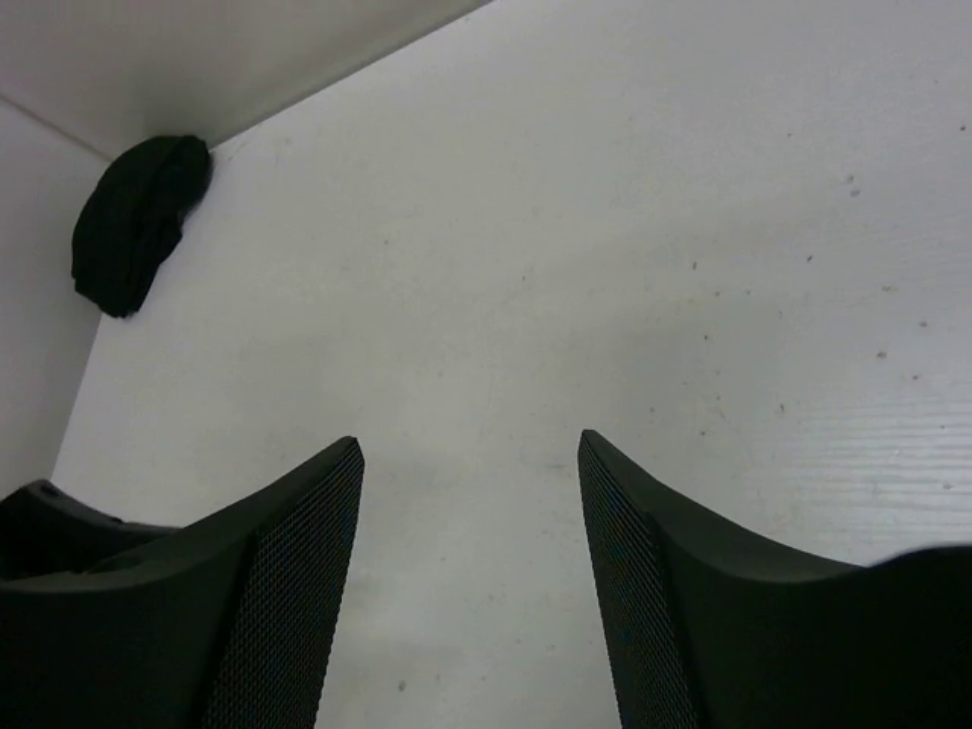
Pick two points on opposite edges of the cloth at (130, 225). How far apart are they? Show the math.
Real span ≈ 21.2 cm
Opposite edges: (88, 297), (183, 137)
Apparent span = √((183 − 88)² + (297 − 137)²) = 186 px
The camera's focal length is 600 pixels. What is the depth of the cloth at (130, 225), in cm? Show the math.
Depth = focal length × real span / apparent span = 600 × 21.2 / 186 = 68.4 cm
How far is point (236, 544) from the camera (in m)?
0.083
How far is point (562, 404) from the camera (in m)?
0.319
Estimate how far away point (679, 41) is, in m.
0.351
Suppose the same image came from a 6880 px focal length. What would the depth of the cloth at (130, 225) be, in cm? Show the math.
Depth = focal length × real span / apparent span = 6880 × 21.2 / 186 = 784.2 cm
